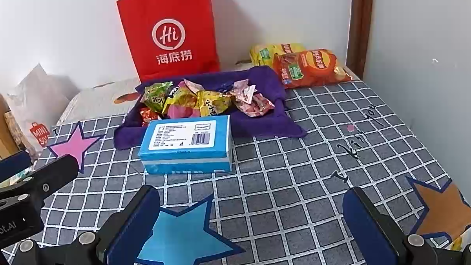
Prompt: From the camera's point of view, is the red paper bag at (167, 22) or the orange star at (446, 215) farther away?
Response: the red paper bag

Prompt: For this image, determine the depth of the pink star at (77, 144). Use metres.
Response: 0.479 m

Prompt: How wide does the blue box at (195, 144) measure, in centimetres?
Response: 9.7 cm

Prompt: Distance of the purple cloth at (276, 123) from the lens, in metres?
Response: 0.459 m

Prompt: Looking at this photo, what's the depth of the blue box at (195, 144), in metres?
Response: 0.383 m

